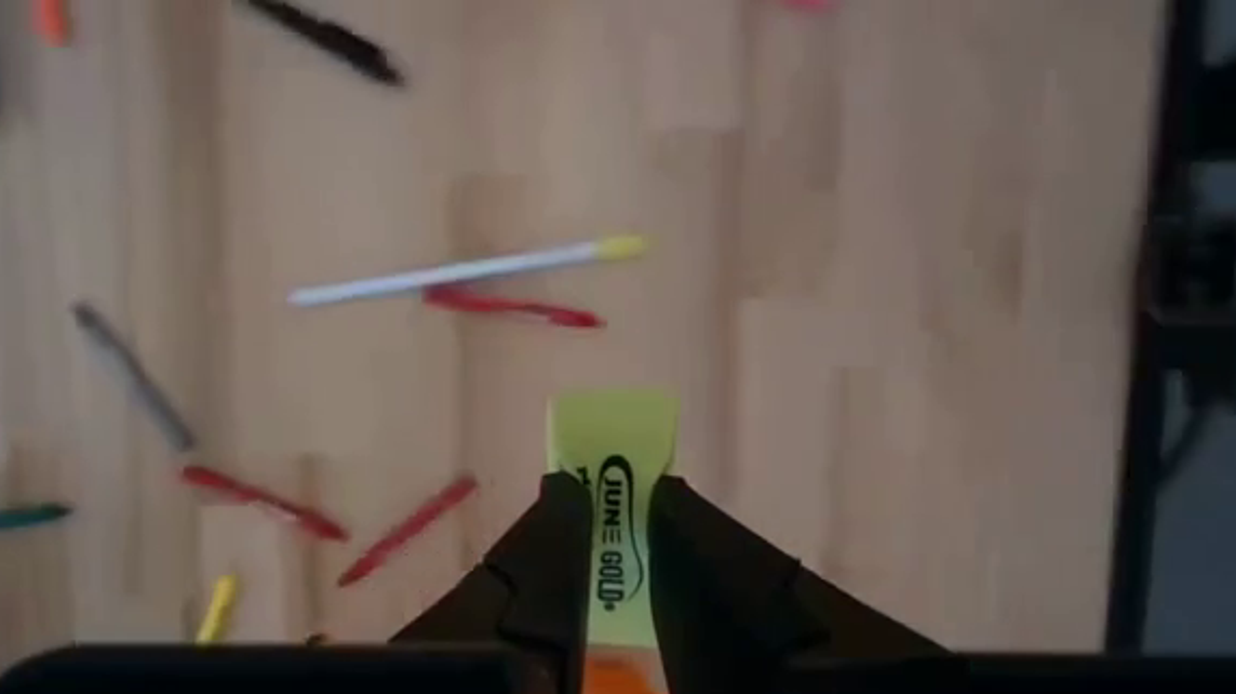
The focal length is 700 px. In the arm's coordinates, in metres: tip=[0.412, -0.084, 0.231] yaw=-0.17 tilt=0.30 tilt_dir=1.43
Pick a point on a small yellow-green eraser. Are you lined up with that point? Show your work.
Small yellow-green eraser: at (614, 435)
Going straight down, the gripper lands at: (628, 517)
Offset right in the image ≈ -0.003 m
Offset up in the image ≈ 0.014 m
Image right, in the arm's axes = (cos(yaw), sin(yaw)) = (cos(-0.17), sin(-0.17)) = (0.986, -0.169)
Image up, in the arm's axes = (-sin(yaw), cos(yaw)) = (0.169, 0.986)
Move = offset right * image right + offset up * image up = -0.003 * (0.986, -0.169) + 0.014 * (0.169, 0.986) = (-0.001, 0.014) m
Target = tip + move = (0.412, -0.084) + (-0.001, 0.014) = (0.411, -0.070) m
Distance to move = sqrt((-0.001)^2 + 0.014^2) = 0.014 m
Lined up (within 0.02 m)? 0.014 < 0.02, so yes
